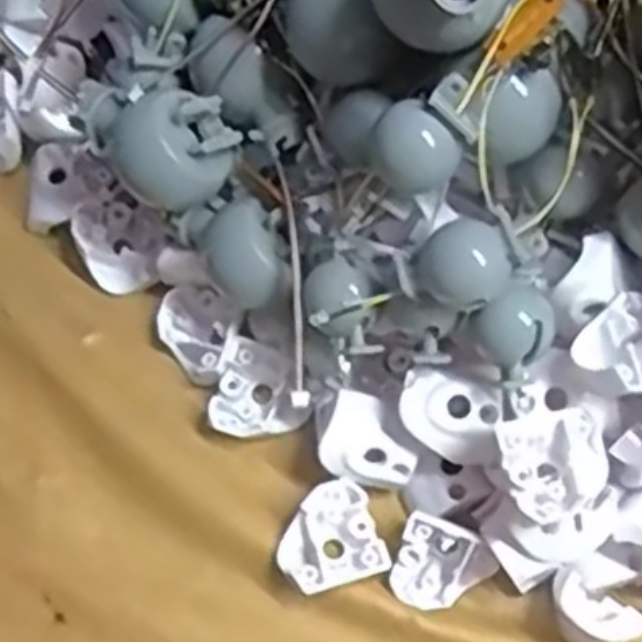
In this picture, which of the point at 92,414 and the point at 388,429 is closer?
the point at 388,429

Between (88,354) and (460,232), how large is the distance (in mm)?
156

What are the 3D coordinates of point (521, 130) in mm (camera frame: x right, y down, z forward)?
(55, -53, 294)

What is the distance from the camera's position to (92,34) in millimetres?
429

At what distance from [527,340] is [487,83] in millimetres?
72

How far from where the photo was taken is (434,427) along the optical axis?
0.32m

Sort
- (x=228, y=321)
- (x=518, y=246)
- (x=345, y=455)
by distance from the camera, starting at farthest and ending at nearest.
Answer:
(x=228, y=321) > (x=345, y=455) > (x=518, y=246)

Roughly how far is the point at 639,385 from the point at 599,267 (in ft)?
0.12

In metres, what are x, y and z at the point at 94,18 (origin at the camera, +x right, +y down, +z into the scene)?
(-0.086, -0.115, 0.425)

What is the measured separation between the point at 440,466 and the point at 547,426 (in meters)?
0.05

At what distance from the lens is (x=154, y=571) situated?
34.8 cm

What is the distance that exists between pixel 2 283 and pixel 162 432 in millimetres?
86

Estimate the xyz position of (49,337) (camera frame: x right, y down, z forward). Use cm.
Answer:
(-9.6, 0.6, 39.0)

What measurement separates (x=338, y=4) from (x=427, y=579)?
0.18 meters

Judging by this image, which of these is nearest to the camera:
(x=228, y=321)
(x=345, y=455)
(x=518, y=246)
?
(x=518, y=246)

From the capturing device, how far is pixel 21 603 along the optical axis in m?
0.35

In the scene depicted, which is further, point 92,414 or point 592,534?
point 92,414

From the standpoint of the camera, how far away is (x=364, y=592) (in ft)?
1.10

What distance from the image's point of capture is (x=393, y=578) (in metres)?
0.34

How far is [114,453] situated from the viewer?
36.9 cm

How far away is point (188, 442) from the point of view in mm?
368

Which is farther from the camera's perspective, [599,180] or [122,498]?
[122,498]

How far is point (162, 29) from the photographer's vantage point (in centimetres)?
35.2
